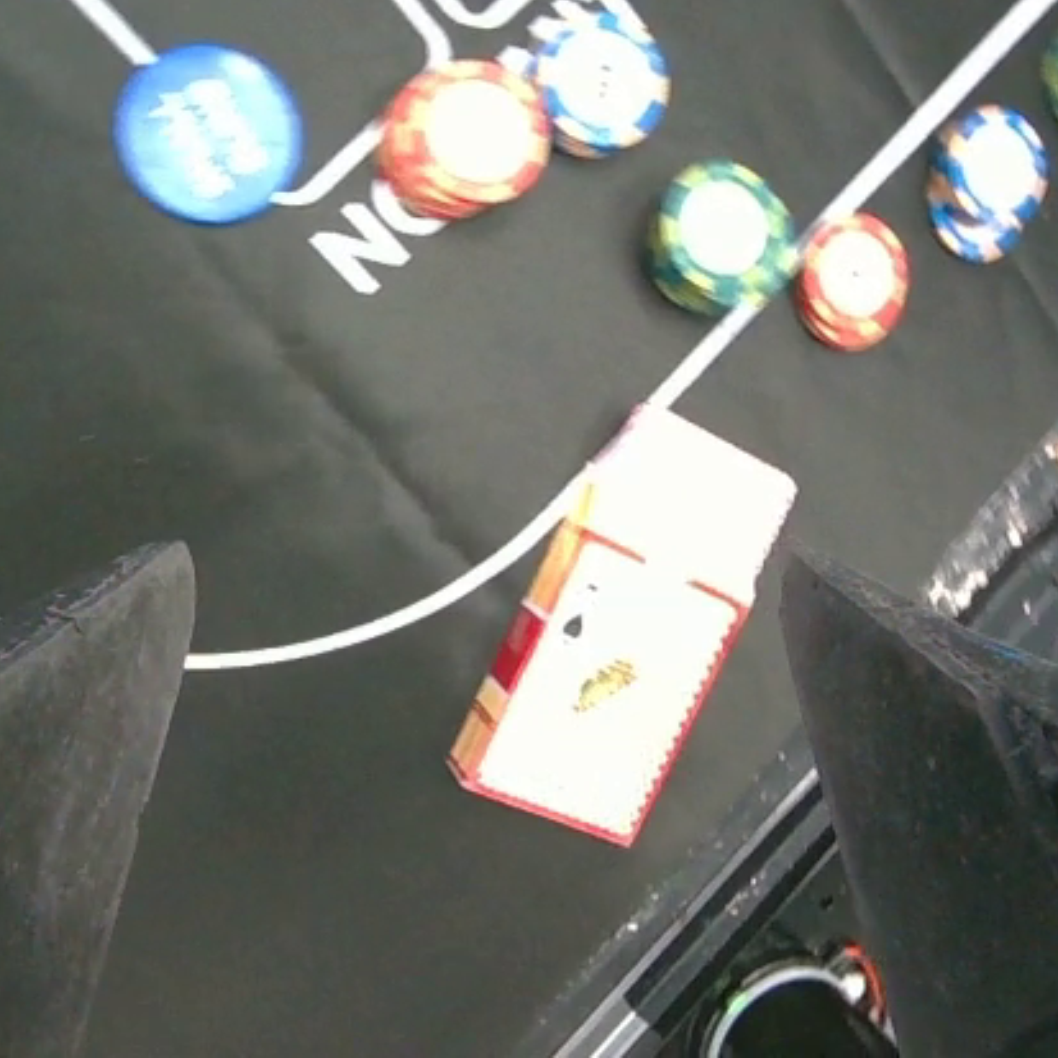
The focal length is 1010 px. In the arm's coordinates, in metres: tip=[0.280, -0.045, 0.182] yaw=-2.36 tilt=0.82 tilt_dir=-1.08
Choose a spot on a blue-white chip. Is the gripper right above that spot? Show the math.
Blue-white chip: pixel (206, 124)
Spot straight below the gripper: (329, 457)
Gap right in the image ≈ -0.036 m
Gap up in the image ≈ 0.096 m
Image right, in the arm's axes = (cos(yaw), sin(yaw)) = (cos(-2.36), sin(-2.36)) = (-0.710, -0.704)
Image up, in the arm's axes = (-sin(yaw), cos(yaw)) = (0.704, -0.710)
Move = gap right * image right + gap up * image up = -0.036 * (-0.710, -0.704) + 0.096 * (0.704, -0.710) = (0.093, -0.043) m
New position = tip + move = (0.280, -0.045) + (0.093, -0.043) = (0.373, -0.088) m
Length of the move = sqrt(0.093^2 + (-0.043)^2) = 0.102 m
Lined up (within 0.02 m)? 0.102 >= 0.02, so no
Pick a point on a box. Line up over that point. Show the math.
Box: pixel (639, 598)
Spot straight below the gripper: (329, 457)
Gap right in the image ≈ 0.096 m
Gap up in the image ≈ -0.046 m
Image right, in the arm's axes = (cos(yaw), sin(yaw)) = (cos(-2.36), sin(-2.36)) = (-0.710, -0.704)
Image up, in the arm's axes = (-sin(yaw), cos(yaw)) = (0.704, -0.710)
Move = gap right * image right + gap up * image up = 0.096 * (-0.710, -0.704) + (-0.046) * (0.704, -0.710) = (-0.101, -0.035) m
New position = tip + move = (0.280, -0.045) + (-0.101, -0.035) = (0.179, -0.080) m
Length of the move = sqrt((-0.101)^2 + (-0.035)^2) = 0.107 m
Lined up before the move (within 0.02 m)? 0.107 >= 0.02, so no
